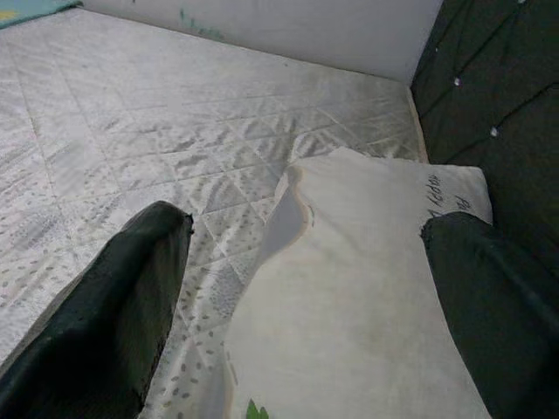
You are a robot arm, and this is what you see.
> Please tell me whether point (20, 212) or point (453, 305) is farther from the camera.
point (20, 212)
> Please tell me whether point (127, 161) or point (361, 117) is farther from the camera.
point (361, 117)
> Please tell me whether point (486, 168) or point (355, 174) is farther from the camera.
point (486, 168)
> If I drew a straight line from point (361, 117) to point (317, 401), how long would it be?
roughly 81.9 centimeters
> Kindly provide the distance between point (486, 168) and point (127, 161).
roughly 63.4 centimeters
> Find the distance between point (317, 401) and the camera.
roughly 26.5 centimeters
> what is distance between point (355, 174) and point (453, 305)
roughly 42.0 centimeters
